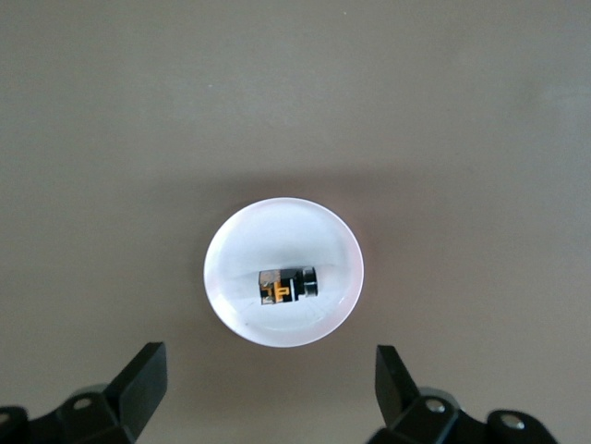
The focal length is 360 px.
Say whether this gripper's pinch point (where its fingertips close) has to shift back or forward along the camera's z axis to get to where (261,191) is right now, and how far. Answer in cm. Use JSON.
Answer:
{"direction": "forward", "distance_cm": 24.4}

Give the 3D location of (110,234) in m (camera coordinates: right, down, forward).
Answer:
(-0.216, 0.013, 0.409)

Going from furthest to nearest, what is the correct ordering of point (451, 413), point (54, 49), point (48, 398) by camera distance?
point (48, 398), point (54, 49), point (451, 413)

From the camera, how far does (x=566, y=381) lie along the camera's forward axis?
0.486m

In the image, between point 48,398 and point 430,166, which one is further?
point 48,398

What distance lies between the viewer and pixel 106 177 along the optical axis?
39.4 centimetres

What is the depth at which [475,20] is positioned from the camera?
0.377 meters

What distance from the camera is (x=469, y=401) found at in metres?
0.486

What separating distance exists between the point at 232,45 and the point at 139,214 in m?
0.210

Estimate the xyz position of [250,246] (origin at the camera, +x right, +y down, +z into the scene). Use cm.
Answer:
(-5.5, 2.7, 42.0)

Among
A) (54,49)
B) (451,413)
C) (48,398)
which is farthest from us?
(48,398)

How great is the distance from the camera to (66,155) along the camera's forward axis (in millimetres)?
387

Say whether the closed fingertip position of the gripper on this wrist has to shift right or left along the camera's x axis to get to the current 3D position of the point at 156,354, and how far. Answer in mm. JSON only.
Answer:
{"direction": "left", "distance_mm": 44}

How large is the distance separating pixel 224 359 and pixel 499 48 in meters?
0.483

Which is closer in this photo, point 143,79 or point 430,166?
point 143,79

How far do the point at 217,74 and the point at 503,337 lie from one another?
0.478 metres

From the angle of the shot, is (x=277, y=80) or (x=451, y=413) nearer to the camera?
(x=451, y=413)

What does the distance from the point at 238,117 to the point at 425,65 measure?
21.0 cm

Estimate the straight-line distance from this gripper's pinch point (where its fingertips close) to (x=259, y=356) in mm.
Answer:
313

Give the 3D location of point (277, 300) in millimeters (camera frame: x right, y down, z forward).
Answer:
(-23, 86, 402)

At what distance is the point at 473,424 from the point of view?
10.4 centimetres

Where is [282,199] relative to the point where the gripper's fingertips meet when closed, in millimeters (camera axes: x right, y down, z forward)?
(-6, -86, 229)

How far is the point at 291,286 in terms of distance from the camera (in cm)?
39.9

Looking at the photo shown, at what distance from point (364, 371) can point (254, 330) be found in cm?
15.6

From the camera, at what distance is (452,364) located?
47.2 cm

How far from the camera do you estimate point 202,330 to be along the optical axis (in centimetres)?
44.3

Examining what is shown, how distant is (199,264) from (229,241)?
0.046m
